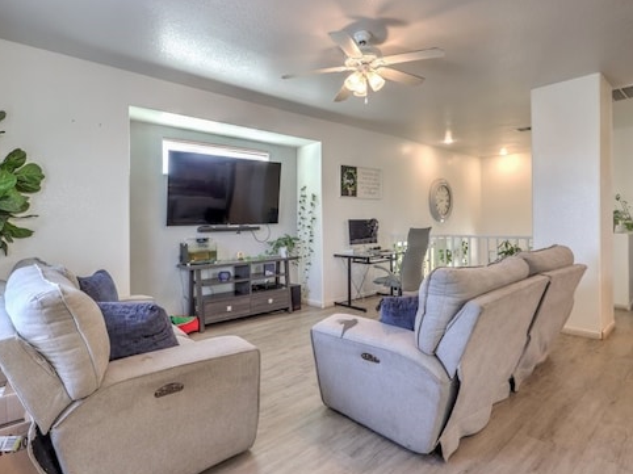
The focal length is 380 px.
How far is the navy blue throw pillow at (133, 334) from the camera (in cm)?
172.7
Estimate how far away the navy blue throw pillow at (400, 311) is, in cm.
212.9
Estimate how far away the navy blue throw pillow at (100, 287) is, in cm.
262.3
